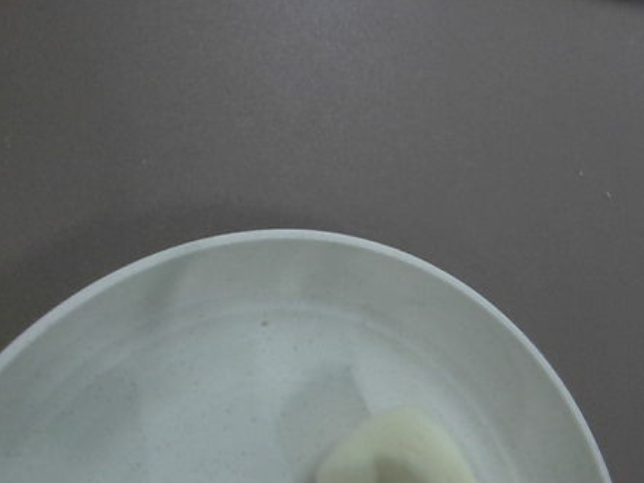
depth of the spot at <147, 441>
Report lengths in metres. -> 0.183 metres
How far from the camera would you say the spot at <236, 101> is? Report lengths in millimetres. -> 219 millimetres
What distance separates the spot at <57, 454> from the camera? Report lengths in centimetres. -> 17.2 centimetres
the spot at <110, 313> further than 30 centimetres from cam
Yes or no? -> No
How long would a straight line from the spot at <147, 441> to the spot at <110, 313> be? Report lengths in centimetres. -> 3.8 centimetres
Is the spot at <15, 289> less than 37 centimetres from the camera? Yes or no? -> Yes
